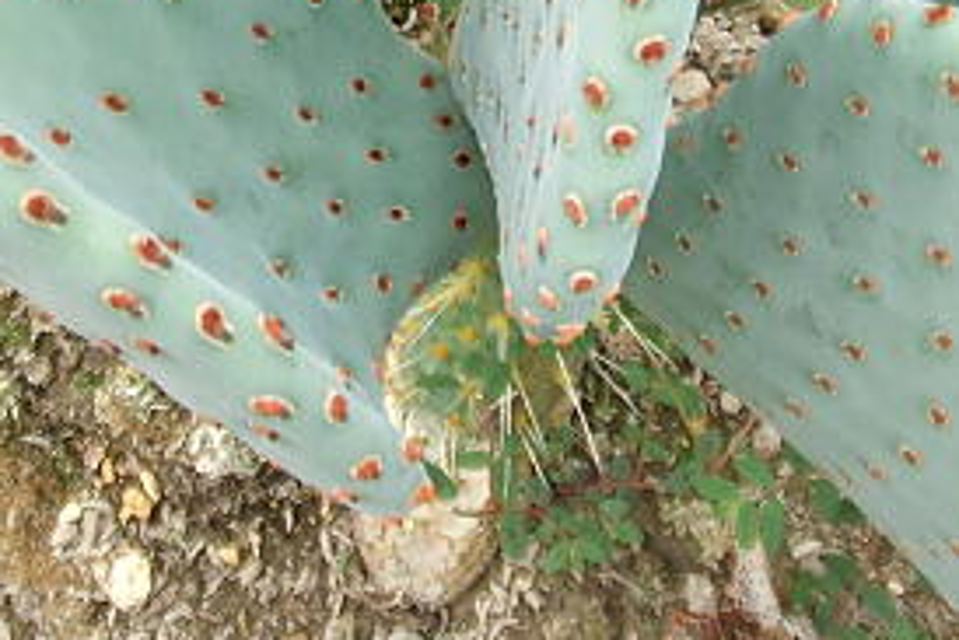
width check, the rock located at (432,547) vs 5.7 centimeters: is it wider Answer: no
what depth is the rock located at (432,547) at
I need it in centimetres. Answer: 77.5
